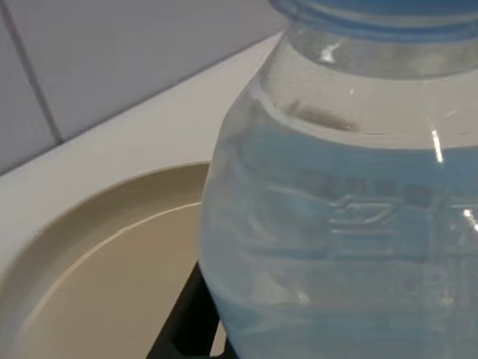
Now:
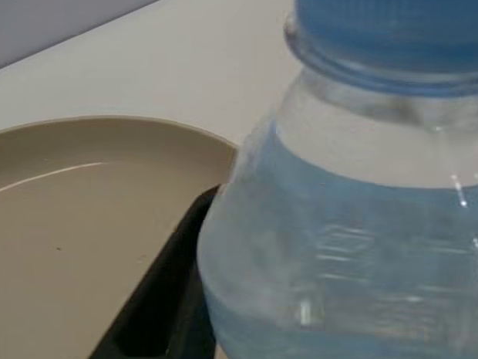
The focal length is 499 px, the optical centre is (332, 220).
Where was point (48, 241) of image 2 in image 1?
[180, 254]
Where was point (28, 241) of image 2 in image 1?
[166, 254]
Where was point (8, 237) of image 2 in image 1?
[150, 251]
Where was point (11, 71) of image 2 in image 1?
[128, 116]
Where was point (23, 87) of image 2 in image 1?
[139, 130]
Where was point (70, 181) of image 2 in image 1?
[190, 208]
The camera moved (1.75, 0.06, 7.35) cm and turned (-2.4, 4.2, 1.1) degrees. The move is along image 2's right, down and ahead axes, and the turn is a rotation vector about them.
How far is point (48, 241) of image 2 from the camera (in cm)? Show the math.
In image 1: (180, 254)
Lens distortion: small
With the camera's turn undone = (180, 254) rotated by (2.4, -4.2, -1.1) degrees = (140, 237)
Disparity in x = 140 - 48 = 92 px
Pixels from centre = 140 - 332 = -192 px
Depth = (focal length × move right - pixels from centre × move ahead) / disparity = (499 × 1.75 - (-192) × 7.35) / 92 = (873.25 - (-1411.2)) / 92 = 2284.45 / 92 = 24.8 cm
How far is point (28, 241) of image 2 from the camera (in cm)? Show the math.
In image 1: (166, 254)
Lens distortion: small
With the camera's turn undone = (166, 254) rotated by (2.4, -4.2, -1.1) degrees = (125, 237)
Disparity in x = 125 - 28 = 97 px
Pixels from centre = 125 - 332 = -207 px
Depth = (focal length × move right - pixels from centre × move ahead) / disparity = (499 × 1.75 - (-207) × 7.35) / 97 = (873.25 - (-1521.45)) / 97 = 2394.7 / 97 = 24.7 cm
